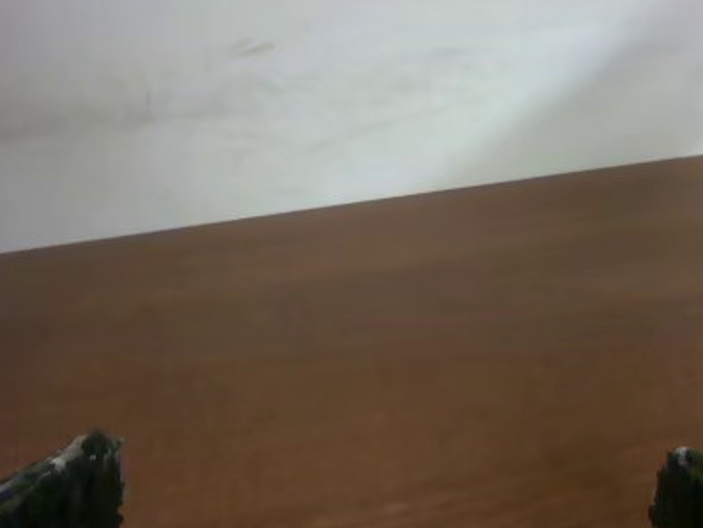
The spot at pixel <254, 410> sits 37.5 cm from the camera.
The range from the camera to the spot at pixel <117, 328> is 48.8 cm.
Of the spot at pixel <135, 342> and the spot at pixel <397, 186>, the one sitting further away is the spot at pixel <397, 186>.
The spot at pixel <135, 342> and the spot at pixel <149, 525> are 18.5 cm apart.
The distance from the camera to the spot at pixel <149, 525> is 30.9 cm.
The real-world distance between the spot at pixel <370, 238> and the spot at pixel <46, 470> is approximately 49.0 cm.
